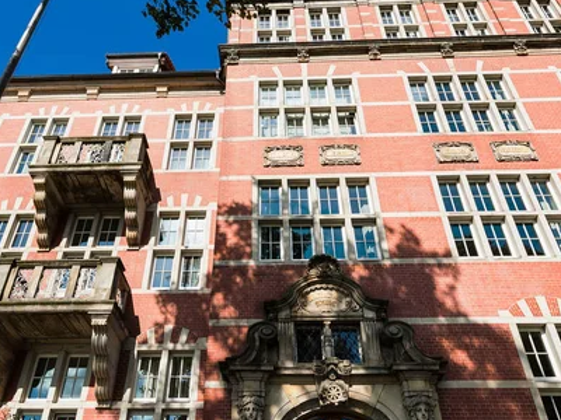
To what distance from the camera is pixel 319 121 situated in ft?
55.7

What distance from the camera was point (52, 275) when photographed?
12.4 m

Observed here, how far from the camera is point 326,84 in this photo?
1784 centimetres

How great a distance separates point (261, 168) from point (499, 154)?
24.9ft

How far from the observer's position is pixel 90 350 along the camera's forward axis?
12.8 meters

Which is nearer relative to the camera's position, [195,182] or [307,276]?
[307,276]

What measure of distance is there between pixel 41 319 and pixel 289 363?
20.8ft

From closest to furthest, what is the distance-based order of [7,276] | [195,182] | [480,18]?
[7,276]
[195,182]
[480,18]

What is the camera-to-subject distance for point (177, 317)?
13.4m

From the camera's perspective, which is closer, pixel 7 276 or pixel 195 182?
pixel 7 276

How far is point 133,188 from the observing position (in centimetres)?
1448

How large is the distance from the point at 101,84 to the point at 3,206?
6064 mm

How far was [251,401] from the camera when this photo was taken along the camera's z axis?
35.4 feet

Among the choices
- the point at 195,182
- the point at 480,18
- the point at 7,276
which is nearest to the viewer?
the point at 7,276

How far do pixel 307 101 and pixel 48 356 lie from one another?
1148 centimetres

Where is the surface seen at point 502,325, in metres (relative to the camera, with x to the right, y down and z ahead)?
(5.60, 2.91, 12.23)

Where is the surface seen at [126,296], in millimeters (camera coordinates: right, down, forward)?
(-4298, 2409, 13460)

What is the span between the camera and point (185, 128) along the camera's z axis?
59.2 ft

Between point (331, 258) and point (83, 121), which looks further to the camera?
point (83, 121)

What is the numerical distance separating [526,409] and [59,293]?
11468 mm

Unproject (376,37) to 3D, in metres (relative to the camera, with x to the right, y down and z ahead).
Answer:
(3.84, -6.94, 19.20)

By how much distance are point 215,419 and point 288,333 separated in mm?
2559

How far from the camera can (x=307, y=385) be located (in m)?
11.2
